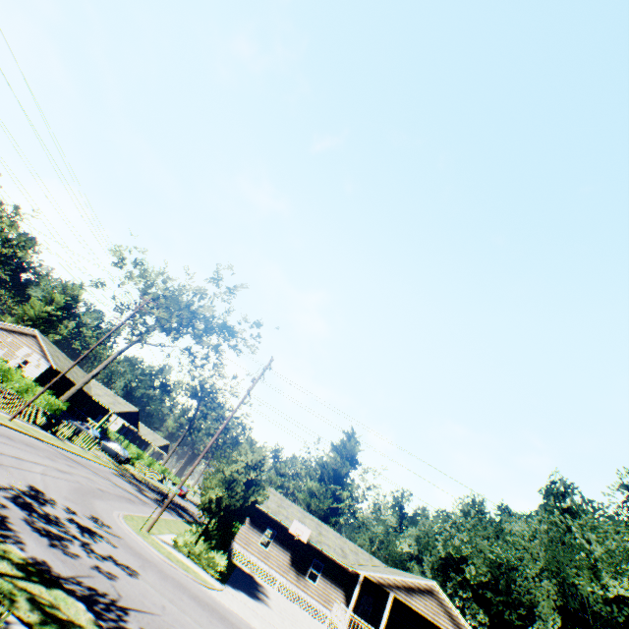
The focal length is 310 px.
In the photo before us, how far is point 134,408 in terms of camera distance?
51.0 metres

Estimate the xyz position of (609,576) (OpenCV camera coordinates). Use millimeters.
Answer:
(19221, 17047, 20469)

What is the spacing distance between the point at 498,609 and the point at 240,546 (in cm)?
3756

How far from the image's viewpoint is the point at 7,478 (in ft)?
36.3

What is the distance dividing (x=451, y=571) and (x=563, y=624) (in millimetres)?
21573

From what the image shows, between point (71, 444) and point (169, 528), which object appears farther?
point (71, 444)

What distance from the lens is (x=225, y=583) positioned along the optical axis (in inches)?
703

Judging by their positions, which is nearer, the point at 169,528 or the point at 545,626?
the point at 169,528

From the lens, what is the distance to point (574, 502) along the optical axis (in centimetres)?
2700

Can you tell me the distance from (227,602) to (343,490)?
3156 centimetres

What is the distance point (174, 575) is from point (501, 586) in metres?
45.2

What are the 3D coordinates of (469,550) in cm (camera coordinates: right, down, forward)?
(2309, 3525, 4691)

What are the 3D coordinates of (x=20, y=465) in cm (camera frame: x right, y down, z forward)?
(-1246, 639, 1331)

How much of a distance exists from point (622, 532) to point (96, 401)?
65.1 meters

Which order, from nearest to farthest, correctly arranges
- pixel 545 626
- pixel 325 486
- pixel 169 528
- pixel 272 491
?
pixel 169 528 → pixel 545 626 → pixel 272 491 → pixel 325 486

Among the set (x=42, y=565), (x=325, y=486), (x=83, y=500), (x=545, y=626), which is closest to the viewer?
(x=42, y=565)

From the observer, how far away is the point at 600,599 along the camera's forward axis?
20.8m

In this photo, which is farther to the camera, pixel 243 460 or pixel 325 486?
pixel 325 486

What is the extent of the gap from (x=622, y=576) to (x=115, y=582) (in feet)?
95.5

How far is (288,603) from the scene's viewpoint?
25.3 m

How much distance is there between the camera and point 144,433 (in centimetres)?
7550

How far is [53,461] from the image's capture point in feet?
59.0

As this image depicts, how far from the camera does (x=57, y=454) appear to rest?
20.5 meters
